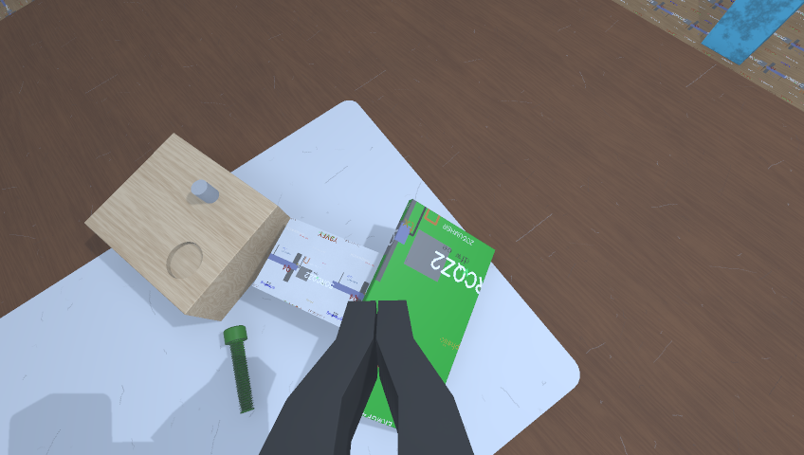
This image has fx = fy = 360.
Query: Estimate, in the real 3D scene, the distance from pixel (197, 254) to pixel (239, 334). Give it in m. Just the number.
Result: 0.065
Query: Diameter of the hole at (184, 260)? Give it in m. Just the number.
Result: 0.027
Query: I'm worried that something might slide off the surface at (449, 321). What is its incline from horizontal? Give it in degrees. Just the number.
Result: 33
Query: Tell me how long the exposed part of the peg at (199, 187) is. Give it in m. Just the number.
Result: 0.015
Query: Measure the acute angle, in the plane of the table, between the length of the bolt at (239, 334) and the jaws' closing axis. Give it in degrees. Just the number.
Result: 72
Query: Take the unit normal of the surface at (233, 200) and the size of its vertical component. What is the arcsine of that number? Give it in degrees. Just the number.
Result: 90
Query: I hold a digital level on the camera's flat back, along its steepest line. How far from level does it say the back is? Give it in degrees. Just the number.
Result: 21
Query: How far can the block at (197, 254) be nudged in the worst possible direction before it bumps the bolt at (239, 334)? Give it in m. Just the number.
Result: 0.013
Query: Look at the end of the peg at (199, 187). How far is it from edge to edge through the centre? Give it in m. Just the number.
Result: 0.012
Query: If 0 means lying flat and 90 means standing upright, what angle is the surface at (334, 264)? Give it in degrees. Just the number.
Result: 0
